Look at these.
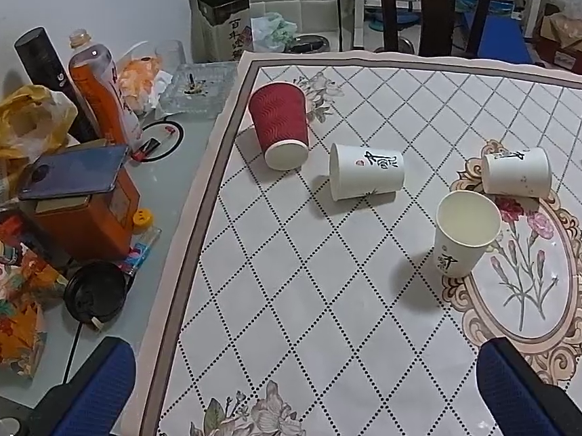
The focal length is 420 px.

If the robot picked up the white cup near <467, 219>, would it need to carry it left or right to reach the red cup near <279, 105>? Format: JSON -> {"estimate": "left"}
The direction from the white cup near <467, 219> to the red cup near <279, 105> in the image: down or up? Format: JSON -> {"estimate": "up"}
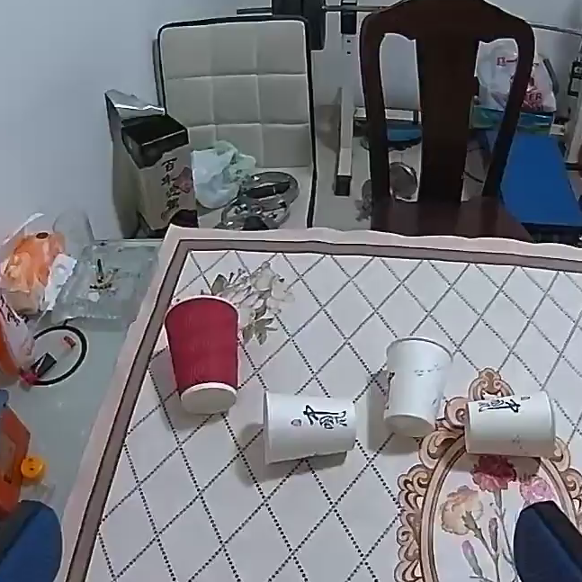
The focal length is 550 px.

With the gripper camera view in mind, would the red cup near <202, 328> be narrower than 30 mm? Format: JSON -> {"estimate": false}
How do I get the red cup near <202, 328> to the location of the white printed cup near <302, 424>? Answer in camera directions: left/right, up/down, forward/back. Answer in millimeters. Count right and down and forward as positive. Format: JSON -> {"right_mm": 107, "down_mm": 95, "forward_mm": -69}
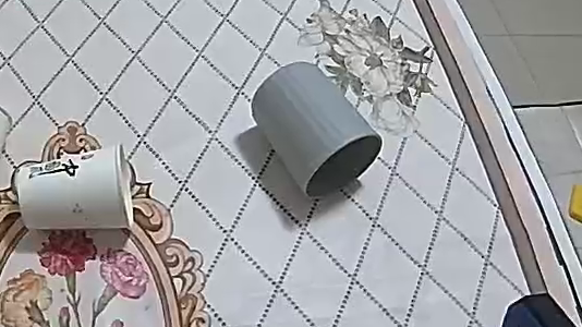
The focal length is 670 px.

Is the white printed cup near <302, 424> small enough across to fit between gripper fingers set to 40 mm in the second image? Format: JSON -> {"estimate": false}
